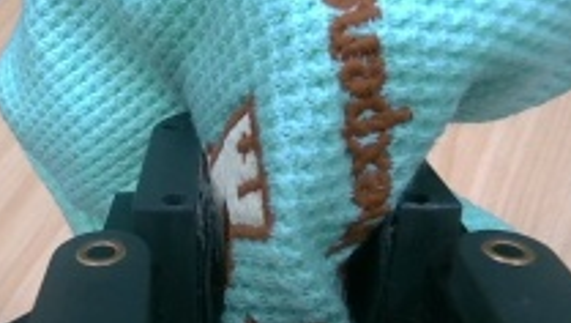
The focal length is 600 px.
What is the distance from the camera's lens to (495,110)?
3.67 inches

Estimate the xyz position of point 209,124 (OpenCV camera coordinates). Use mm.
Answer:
(-11, -5, 86)

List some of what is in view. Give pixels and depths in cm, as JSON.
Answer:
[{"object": "mint towel", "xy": [413, 6], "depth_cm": 7.2}]

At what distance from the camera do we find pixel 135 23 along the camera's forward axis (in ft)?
0.294

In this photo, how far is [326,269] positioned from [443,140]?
0.271 meters

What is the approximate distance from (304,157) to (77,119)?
47 mm

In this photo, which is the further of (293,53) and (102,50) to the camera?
(102,50)

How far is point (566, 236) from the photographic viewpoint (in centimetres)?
29.9

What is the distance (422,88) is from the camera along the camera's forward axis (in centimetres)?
7.5

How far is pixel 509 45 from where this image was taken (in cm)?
7.7

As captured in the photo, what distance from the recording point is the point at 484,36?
2.96 inches

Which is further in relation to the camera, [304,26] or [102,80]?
[102,80]

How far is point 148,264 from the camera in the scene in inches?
2.76

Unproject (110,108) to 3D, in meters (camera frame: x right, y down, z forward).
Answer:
(-0.030, -0.009, 0.100)

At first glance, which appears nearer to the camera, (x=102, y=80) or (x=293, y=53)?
(x=293, y=53)

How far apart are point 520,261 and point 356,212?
0.068ft

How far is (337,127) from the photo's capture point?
7.4cm

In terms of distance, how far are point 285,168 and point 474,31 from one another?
28mm
